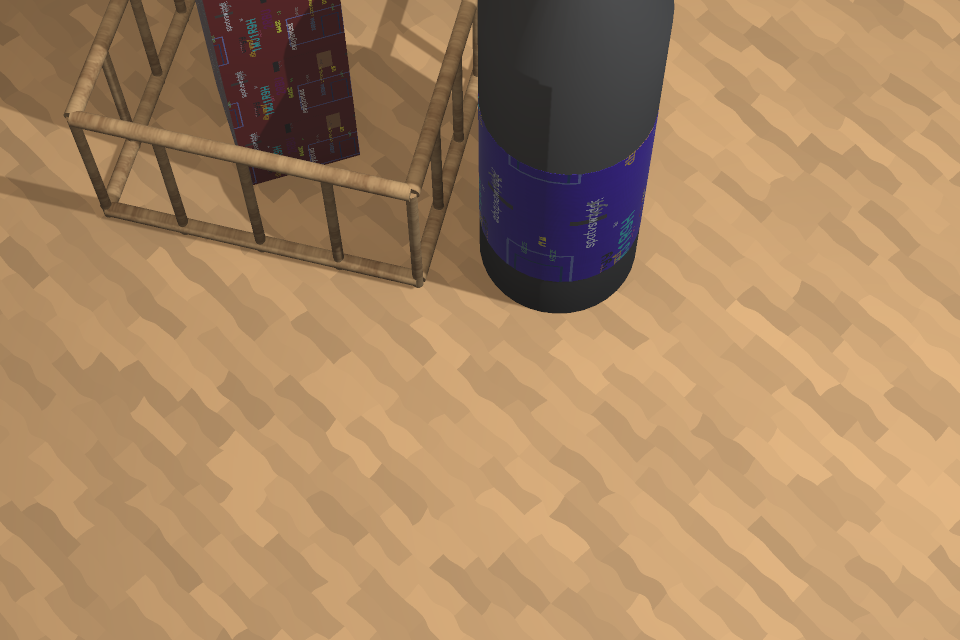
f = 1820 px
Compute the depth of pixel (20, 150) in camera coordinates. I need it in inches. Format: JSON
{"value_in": 41.4}
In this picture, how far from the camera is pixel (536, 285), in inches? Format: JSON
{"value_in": 38.5}
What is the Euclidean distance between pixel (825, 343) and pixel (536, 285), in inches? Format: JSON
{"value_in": 6.4}
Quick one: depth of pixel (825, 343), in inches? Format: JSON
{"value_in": 39.3}
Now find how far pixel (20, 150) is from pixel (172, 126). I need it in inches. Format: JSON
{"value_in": 3.5}
